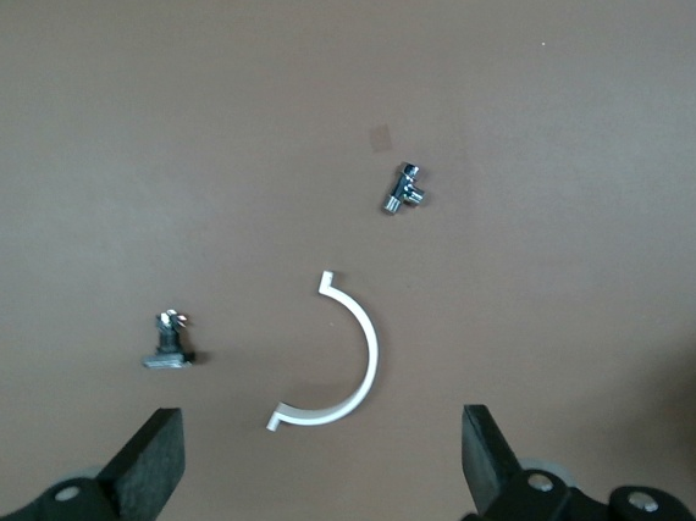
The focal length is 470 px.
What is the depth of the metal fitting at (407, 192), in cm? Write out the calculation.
Physical span ≈ 3.3 cm
Edges: (395, 186), (421, 199)
Span in the image = √((421 - 395)² + (199 - 186)²) = 29 px
Depth = focal length · physical span / span in the image = 470 · 3.3 / 29 = 53.5 cm
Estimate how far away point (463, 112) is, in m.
0.541
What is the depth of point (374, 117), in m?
0.551
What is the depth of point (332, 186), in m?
0.555
